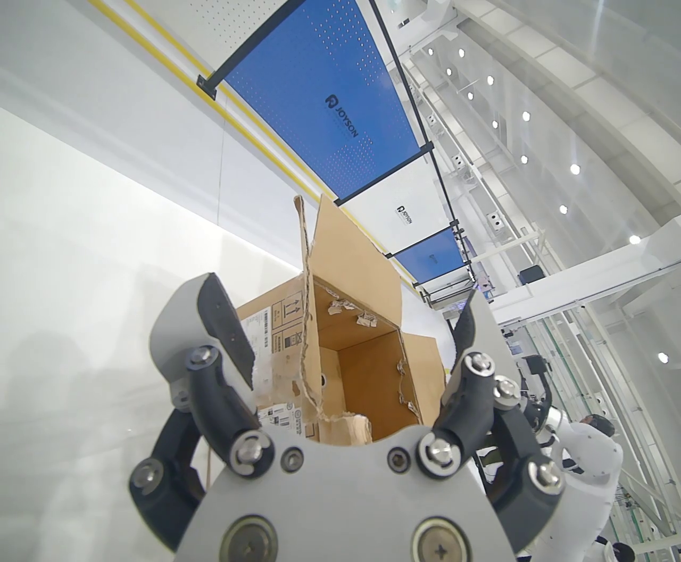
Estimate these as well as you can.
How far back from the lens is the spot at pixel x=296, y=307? Roughly 0.287 meters.
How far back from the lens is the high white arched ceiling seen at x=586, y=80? Roughly 4.424 meters.
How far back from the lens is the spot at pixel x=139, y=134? Roughly 1.059 meters.
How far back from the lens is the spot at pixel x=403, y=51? Roughly 6.119 meters.
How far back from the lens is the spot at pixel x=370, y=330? Roughly 0.508 meters.
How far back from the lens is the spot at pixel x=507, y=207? Roughly 6.156 meters.
